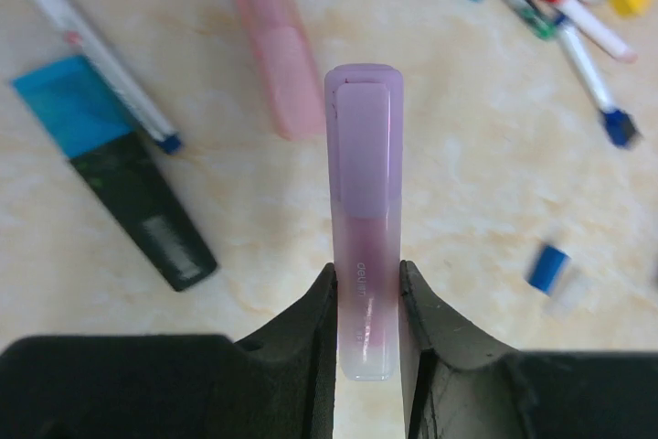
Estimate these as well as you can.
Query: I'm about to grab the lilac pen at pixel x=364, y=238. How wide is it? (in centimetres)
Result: around 2.2 cm
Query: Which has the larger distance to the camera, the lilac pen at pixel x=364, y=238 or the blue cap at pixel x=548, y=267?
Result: the blue cap
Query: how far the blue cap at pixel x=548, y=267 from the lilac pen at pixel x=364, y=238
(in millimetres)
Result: around 189 mm
